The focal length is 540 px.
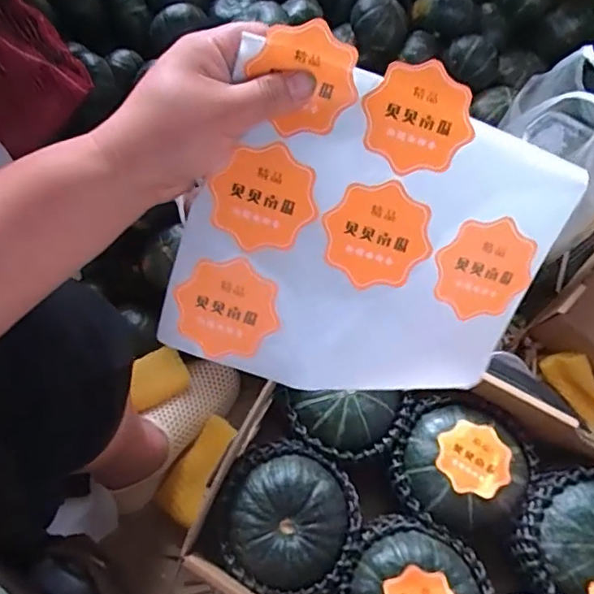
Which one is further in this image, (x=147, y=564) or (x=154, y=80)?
(x=147, y=564)

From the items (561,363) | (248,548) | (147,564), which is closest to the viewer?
(248,548)

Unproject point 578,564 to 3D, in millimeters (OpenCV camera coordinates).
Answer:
(218, 210, 450)

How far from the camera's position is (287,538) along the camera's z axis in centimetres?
43.7

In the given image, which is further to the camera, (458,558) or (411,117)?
(458,558)

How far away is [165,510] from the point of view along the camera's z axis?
2.220 ft

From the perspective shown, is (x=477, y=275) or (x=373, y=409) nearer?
(x=477, y=275)

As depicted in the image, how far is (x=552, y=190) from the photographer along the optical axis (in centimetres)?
32.1

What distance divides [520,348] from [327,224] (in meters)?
0.584

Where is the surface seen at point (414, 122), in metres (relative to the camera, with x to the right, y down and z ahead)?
(0.063, -0.095, 0.298)

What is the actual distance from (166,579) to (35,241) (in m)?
0.558

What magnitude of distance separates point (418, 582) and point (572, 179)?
31.6cm

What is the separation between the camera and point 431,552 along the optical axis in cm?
44.7

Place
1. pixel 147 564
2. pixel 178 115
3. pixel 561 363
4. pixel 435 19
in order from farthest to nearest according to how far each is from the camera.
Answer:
pixel 435 19 > pixel 561 363 > pixel 147 564 > pixel 178 115

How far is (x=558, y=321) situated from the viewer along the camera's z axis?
2.539 feet

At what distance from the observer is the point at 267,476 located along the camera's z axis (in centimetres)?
45.3

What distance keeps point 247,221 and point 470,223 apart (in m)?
0.125

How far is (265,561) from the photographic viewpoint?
1.421 feet

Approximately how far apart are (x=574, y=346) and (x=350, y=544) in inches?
18.97

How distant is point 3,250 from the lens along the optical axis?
25.7 cm

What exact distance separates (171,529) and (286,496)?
12.57 inches

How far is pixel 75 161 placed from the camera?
0.862 ft

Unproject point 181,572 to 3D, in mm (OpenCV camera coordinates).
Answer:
(-147, 347, 669)
